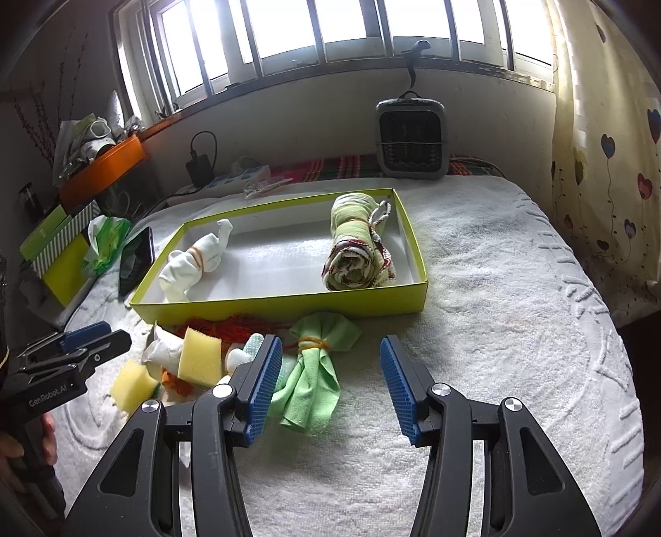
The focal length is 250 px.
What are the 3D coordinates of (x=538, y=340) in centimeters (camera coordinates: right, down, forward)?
(16.4, 4.9, 14.3)

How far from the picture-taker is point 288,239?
10.95 inches

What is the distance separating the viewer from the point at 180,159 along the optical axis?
0.547 meters

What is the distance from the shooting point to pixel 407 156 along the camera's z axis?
0.348m

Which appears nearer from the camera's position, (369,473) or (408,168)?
(369,473)

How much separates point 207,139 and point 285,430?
2.076 feet

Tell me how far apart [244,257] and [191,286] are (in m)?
0.068

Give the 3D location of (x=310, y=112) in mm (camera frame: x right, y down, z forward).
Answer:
(-38, -349, 454)

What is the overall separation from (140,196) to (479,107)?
0.867 m

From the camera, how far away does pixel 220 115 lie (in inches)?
18.36

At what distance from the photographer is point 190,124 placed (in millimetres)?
483

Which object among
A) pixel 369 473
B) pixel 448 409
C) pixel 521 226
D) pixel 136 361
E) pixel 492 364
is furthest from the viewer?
pixel 521 226

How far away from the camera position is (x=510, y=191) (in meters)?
0.288

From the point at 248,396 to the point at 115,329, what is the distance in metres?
0.293

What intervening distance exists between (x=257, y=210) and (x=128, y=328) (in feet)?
0.717

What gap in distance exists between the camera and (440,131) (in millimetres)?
302

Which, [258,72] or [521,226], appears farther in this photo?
[258,72]

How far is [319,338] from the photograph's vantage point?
0.162 meters

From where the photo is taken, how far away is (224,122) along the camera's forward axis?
0.480 m

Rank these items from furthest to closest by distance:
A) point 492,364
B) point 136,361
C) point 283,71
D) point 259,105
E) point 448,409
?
point 259,105
point 283,71
point 136,361
point 492,364
point 448,409

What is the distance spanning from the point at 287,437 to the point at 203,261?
7.61 inches

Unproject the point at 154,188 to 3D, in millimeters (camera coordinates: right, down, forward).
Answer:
(-514, -264, 591)

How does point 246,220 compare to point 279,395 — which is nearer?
point 279,395
